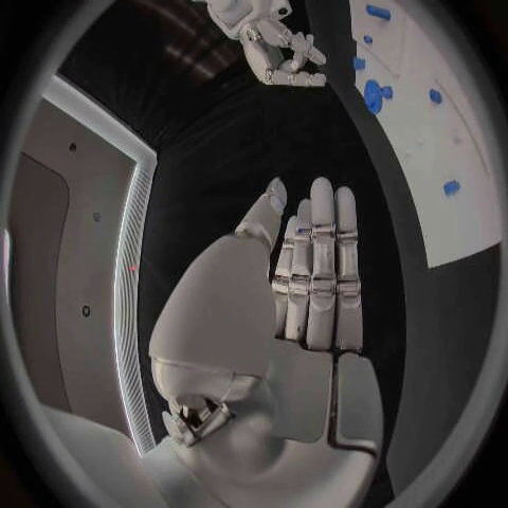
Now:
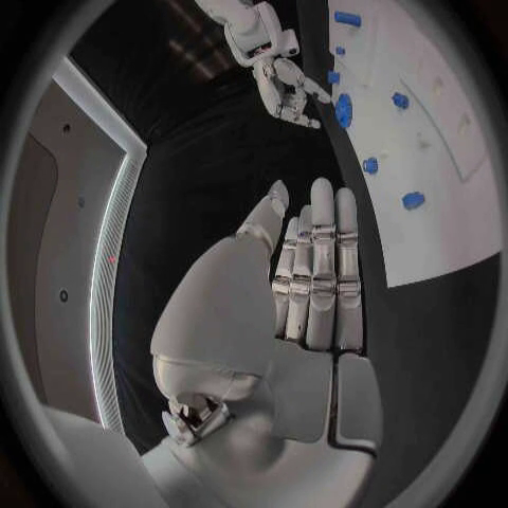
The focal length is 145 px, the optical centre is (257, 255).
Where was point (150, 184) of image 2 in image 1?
[164, 190]
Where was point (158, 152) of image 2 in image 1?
[168, 158]
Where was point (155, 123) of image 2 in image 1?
[161, 129]
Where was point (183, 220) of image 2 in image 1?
[203, 221]
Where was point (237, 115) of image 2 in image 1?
[247, 110]
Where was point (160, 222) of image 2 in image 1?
[178, 227]
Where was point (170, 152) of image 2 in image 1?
[182, 156]
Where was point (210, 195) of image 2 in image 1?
[229, 193]
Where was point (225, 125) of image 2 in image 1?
[236, 121]
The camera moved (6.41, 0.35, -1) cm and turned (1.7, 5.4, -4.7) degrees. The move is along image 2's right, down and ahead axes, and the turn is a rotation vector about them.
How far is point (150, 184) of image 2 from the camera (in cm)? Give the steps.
Same point in image 1: (164, 190)
Lens distortion: too large to triangulate
Depth by eye: about 98.9 cm
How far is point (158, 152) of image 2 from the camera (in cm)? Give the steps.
Same point in image 1: (168, 158)
Lens distortion: too large to triangulate
Depth by eye: about 109.4 cm
